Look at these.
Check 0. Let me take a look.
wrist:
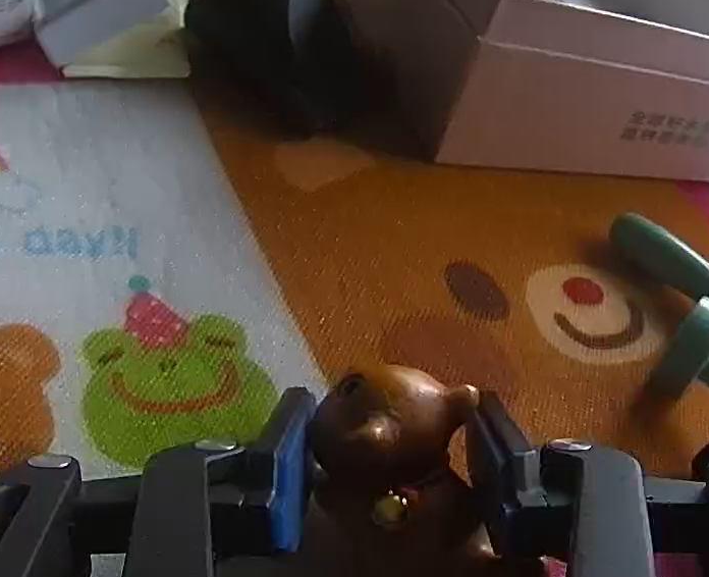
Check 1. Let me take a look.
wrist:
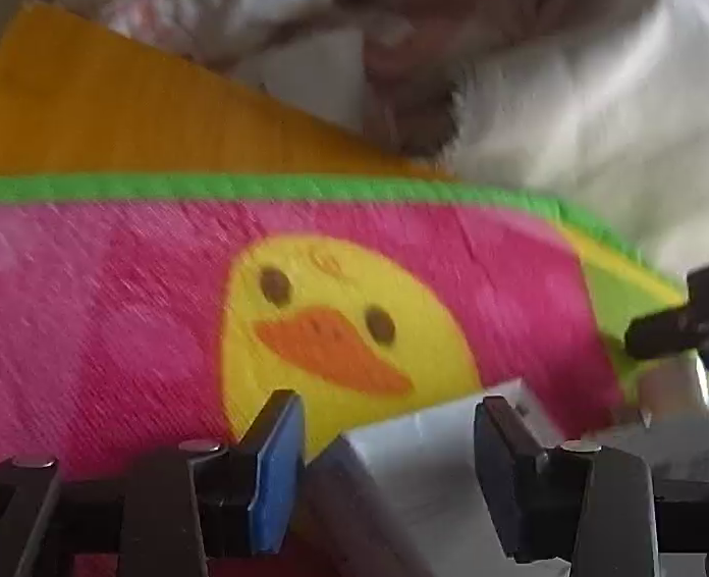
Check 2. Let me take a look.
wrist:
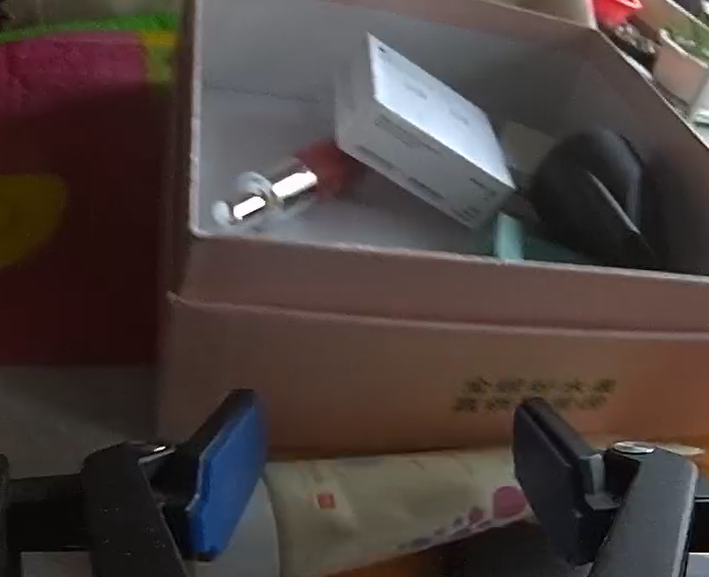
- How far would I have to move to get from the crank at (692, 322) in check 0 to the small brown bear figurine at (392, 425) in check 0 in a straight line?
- It's about 11.1 cm.
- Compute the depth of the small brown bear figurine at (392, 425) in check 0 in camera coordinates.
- Somewhere near 12.7 cm.
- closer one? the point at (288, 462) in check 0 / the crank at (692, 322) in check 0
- The point at (288, 462) in check 0 is closer to the camera.
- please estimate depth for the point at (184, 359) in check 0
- 18.0 cm from the camera.
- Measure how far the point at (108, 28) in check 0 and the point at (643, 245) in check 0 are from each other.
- Somewhere around 20.2 cm.
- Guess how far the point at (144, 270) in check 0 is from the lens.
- Looks like 19.7 cm.
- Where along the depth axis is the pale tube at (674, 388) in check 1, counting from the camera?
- Roughly 25.1 cm.
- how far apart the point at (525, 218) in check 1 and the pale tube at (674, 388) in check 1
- Around 10.7 cm.
